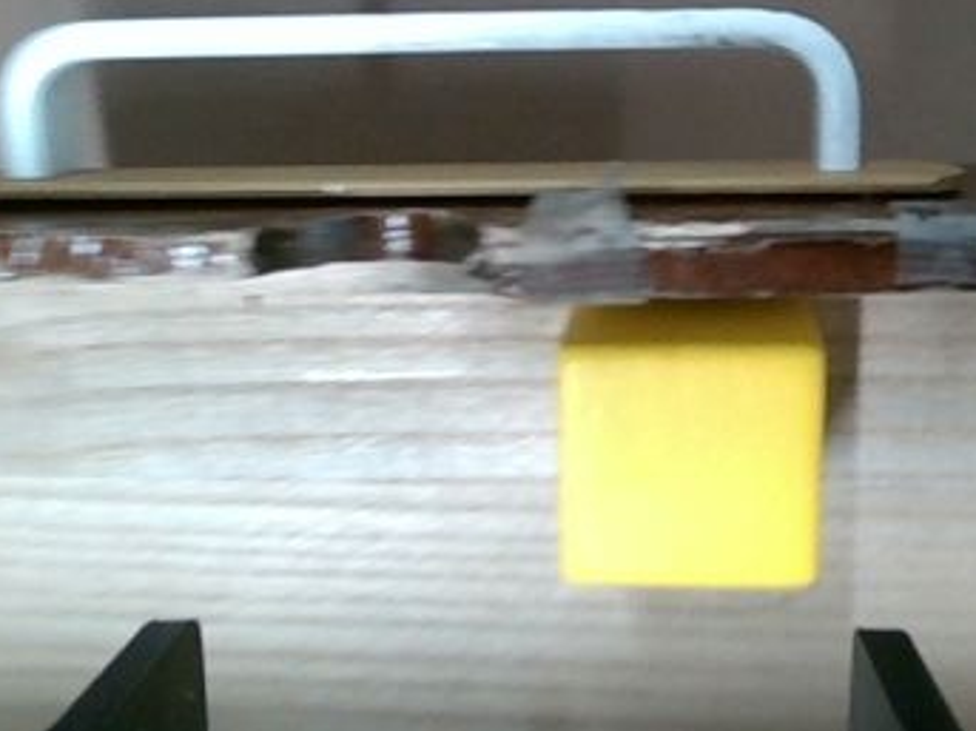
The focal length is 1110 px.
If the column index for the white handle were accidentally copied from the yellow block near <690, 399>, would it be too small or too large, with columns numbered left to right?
too large
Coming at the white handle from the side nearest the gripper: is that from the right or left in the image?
right
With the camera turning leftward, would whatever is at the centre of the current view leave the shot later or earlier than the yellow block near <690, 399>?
later
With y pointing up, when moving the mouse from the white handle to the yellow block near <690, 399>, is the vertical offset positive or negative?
negative
